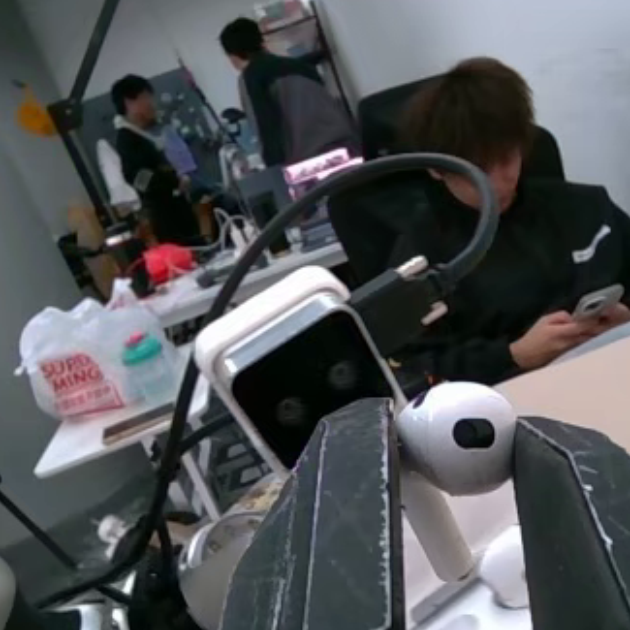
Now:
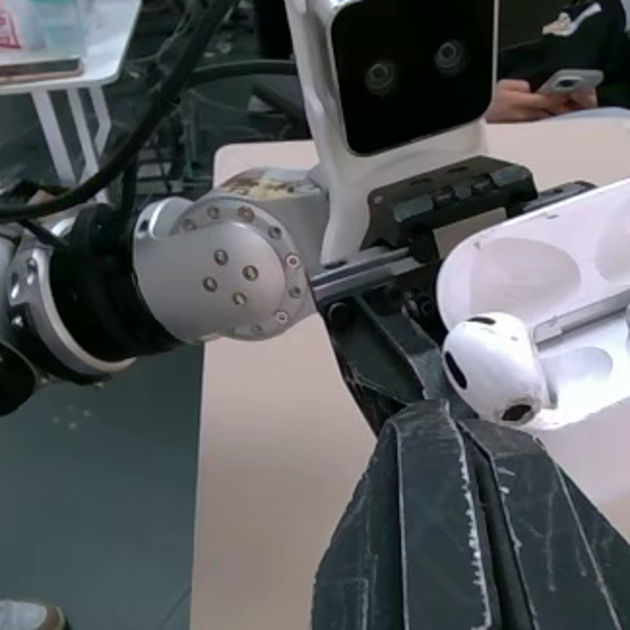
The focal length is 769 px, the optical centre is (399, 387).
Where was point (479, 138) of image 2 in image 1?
hidden
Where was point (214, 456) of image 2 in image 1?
out of view
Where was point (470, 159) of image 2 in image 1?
hidden
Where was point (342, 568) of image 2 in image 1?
on the gripper
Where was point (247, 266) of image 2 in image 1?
hidden
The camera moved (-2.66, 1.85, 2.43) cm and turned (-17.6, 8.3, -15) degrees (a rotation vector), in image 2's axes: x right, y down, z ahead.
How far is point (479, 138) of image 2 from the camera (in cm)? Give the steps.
Same point in image 1: hidden, so can't triangulate
Depth ≈ 19.8 cm
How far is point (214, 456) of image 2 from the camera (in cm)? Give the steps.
Same point in image 1: out of view, so can't triangulate
Depth ≈ 37.1 cm
